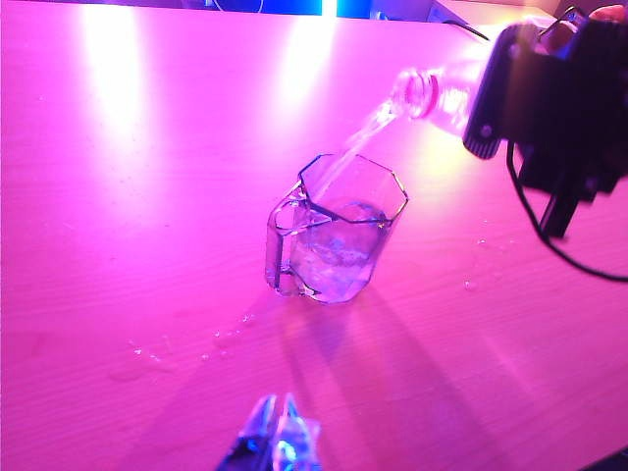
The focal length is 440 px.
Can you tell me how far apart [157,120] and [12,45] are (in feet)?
0.789

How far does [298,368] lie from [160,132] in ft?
1.032

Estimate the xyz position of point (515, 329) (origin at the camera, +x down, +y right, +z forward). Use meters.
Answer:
(0.080, 0.168, 0.389)

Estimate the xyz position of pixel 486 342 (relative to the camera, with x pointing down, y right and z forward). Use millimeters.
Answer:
(88, 136, 372)

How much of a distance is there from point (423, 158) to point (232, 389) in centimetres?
38.0

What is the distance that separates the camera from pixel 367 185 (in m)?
0.350

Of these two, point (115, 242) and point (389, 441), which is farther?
point (115, 242)

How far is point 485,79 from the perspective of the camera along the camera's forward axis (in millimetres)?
284

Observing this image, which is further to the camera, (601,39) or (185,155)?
(185,155)

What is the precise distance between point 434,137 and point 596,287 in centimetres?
27.2

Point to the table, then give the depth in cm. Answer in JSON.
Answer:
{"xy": [148, 196], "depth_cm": 41.8}

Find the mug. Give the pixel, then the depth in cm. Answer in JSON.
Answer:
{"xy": [338, 241], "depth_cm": 31.0}

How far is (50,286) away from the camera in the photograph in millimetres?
332

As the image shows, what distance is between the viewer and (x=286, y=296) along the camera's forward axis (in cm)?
36.5

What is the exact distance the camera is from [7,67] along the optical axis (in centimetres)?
52.7

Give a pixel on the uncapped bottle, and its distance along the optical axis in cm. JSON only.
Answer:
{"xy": [441, 89], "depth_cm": 31.4}

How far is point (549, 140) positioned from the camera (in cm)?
29.1

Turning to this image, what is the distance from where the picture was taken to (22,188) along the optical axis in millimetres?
395

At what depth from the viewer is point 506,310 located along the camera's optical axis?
403mm

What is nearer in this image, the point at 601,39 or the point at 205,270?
the point at 601,39
